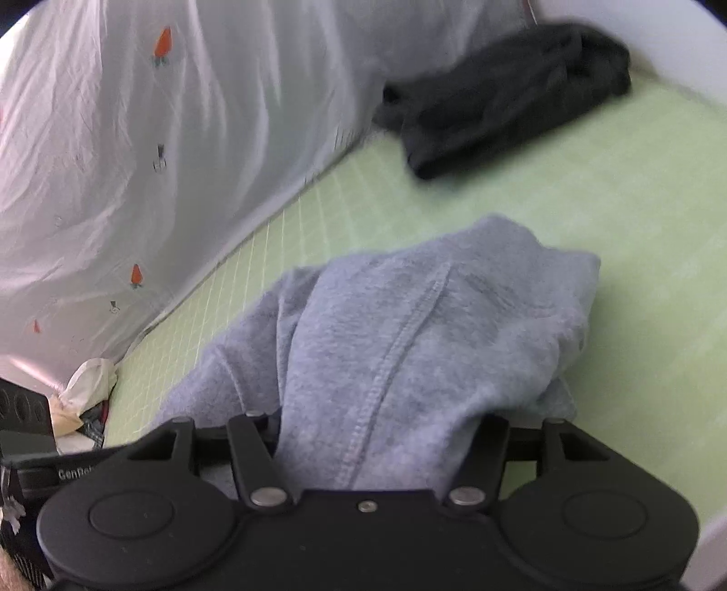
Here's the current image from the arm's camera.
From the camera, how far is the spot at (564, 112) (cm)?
around 25.2 centimeters

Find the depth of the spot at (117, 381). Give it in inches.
around 26.1 inches

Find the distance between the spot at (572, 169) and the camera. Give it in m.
around 0.217 meters

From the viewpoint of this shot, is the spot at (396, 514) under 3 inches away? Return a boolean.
true

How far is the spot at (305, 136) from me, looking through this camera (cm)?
around 52.8 centimeters

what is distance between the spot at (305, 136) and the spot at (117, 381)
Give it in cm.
around 71.3 centimeters

